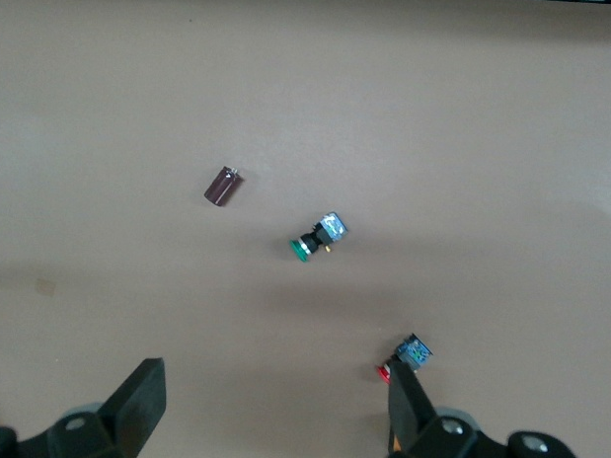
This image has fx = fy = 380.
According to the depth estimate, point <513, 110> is 52.9 cm from the camera.
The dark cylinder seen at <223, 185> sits 52.9 cm from the camera.
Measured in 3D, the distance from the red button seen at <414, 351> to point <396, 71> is 39.6 cm.
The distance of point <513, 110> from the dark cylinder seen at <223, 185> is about 41.8 cm.
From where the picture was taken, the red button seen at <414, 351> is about 54.4 cm away.
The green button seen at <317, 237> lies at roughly 53.2 cm from the camera.
